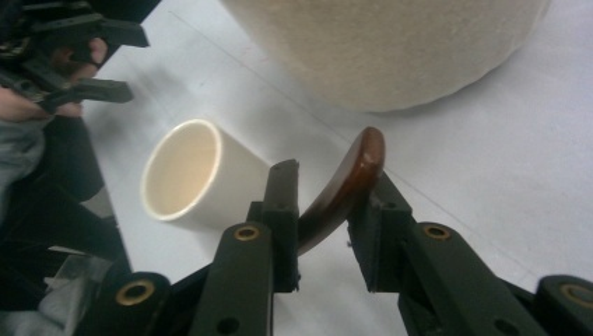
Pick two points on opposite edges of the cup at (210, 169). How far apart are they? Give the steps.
Actual size ≈ 5.5 cm
Opposite edges: (174, 220), (233, 139)
Apparent size = √((233 − 174)² + (220 − 139)²) = 100 px
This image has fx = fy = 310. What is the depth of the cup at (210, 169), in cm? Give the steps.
Depth = focal length × actual size / apparent size = 310 × 5.5 / 100 = 17.1 cm
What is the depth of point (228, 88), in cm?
29.9
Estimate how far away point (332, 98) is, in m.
0.18
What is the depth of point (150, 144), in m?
0.33
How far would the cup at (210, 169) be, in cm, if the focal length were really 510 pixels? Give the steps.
Depth = focal length × actual size / apparent size = 510 × 5.5 / 100 = 28.1 cm
